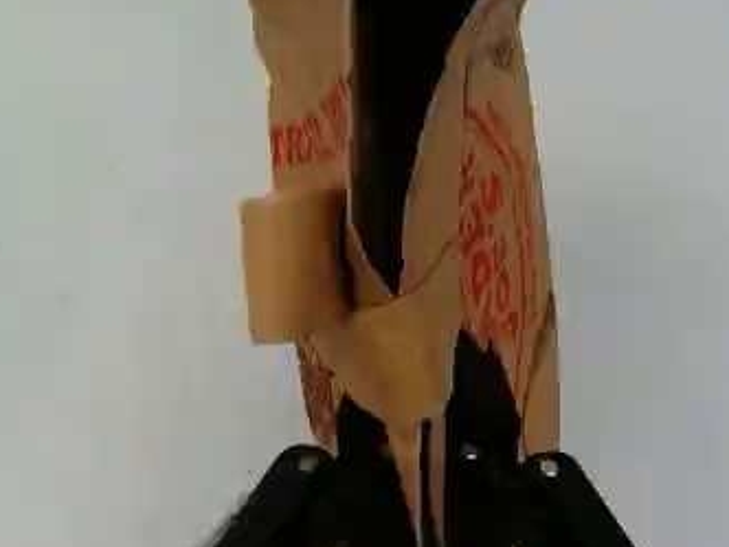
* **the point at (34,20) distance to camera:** 99.5 cm
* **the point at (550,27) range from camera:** 88.9 cm
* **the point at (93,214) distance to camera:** 94.7 cm
